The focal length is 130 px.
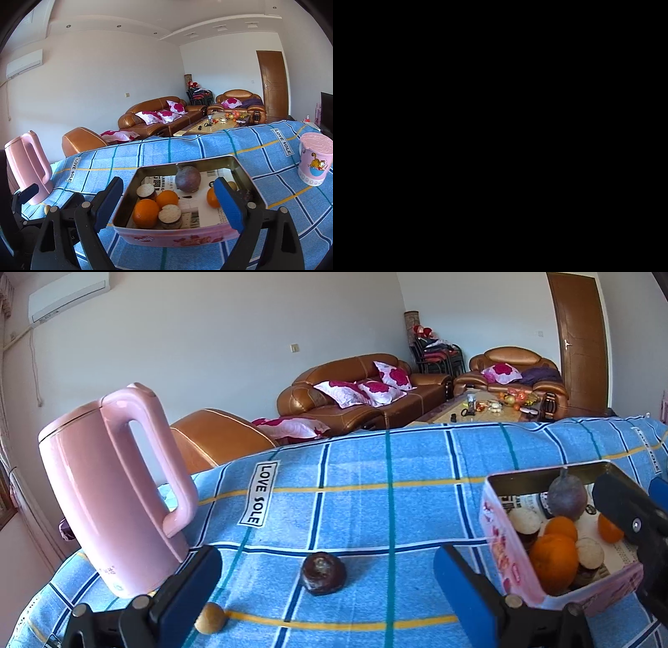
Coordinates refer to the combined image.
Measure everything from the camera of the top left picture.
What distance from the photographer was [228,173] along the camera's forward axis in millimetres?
242

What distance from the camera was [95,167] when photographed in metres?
0.321

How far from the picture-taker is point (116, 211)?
0.150m

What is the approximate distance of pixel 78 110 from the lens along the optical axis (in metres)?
1.806

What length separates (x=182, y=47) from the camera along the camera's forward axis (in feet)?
12.157

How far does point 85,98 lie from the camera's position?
1.880 m

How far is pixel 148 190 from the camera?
208mm

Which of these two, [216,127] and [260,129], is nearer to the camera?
[260,129]

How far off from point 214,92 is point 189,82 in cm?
86.9

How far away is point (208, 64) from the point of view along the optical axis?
3.521 m

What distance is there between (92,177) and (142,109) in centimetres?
243.4

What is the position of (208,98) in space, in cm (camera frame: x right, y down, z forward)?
(122.3, -135.0, 360.9)

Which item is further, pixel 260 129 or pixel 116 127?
pixel 116 127

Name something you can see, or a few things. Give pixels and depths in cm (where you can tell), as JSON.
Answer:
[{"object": "purple round fruit", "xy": [187, 179], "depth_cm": 20.9}, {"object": "pink tin box", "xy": [177, 236], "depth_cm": 11.5}, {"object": "pink cartoon canister", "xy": [315, 159]}]

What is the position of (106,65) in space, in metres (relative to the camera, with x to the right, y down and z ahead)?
(-1.271, -1.603, 2.053)

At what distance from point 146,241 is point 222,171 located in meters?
0.199

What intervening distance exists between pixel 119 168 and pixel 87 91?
2315 millimetres

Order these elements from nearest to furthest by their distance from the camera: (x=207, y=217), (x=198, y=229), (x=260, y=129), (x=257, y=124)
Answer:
(x=198, y=229) < (x=207, y=217) < (x=260, y=129) < (x=257, y=124)
